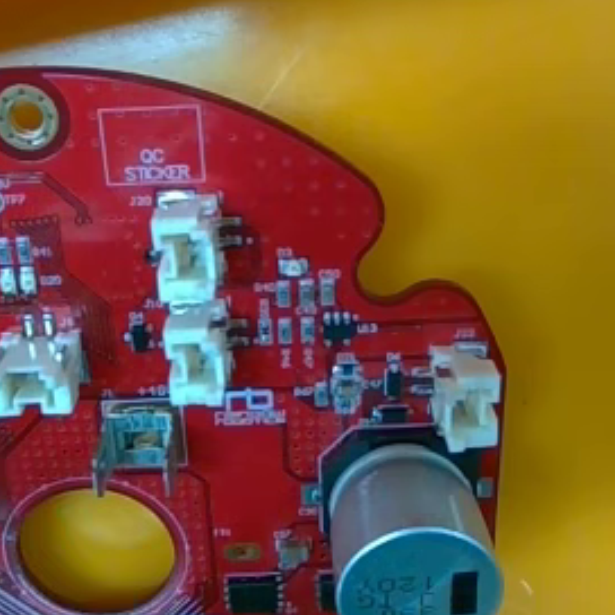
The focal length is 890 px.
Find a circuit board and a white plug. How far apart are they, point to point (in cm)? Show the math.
Circuit board: at (32, 249), depth: about 9.3 cm
White plug: at (466, 401), depth: about 9.8 cm
Difference in the image plane: about 4.9 cm
Depth difference = 9.8 - 9.3 = 0.5 cm
Distance = sqrt(difference in the image plane^2 + depth difference^2) = sqrt(4.9^2 + 0.5^2) = 4.9 cm
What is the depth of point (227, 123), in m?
0.091
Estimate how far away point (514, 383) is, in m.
0.105
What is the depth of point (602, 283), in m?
0.102
